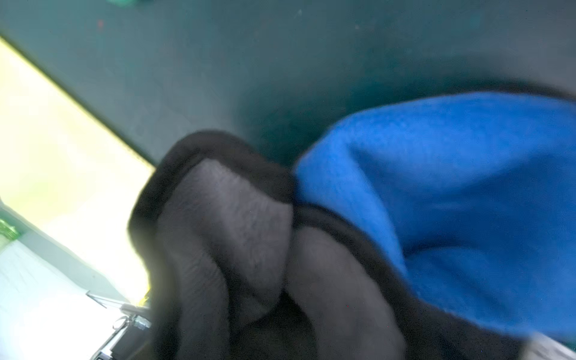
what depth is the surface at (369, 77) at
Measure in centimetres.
7.1 cm
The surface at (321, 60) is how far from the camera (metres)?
0.074 m
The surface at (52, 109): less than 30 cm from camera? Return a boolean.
True
